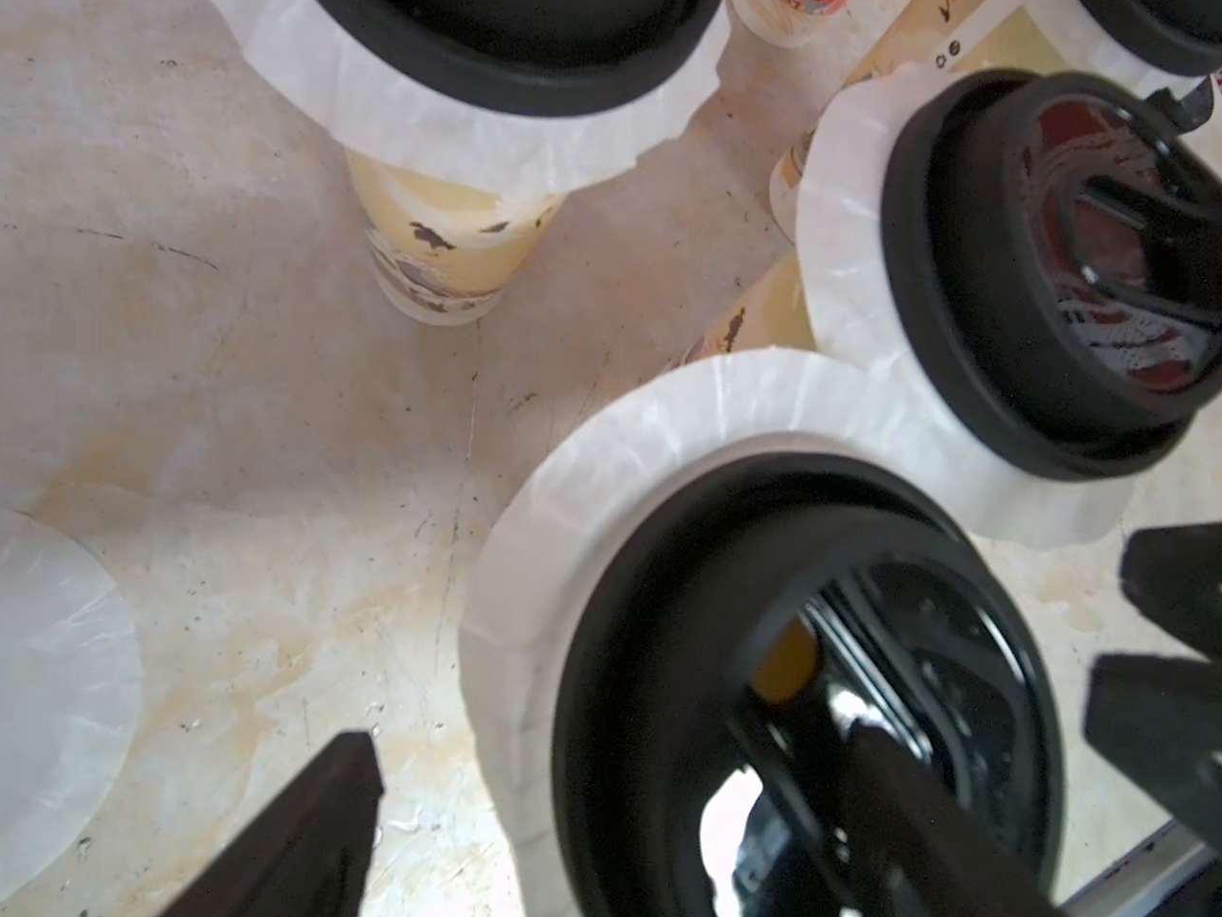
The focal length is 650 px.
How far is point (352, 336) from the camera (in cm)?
26.3
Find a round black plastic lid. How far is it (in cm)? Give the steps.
Position in the image: (796, 541)
Edges: (555, 805), (1021, 621)
Apparent span = √((1021 − 555)² + (805 − 621)²) = 501 px
Actual span ≈ 7.7 cm
Distance from the camera = focal length × actual span ÷ apparent span = 650 × 7.7 ÷ 501 = 10.0 cm
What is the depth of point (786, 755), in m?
0.09
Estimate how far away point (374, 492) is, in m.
0.25
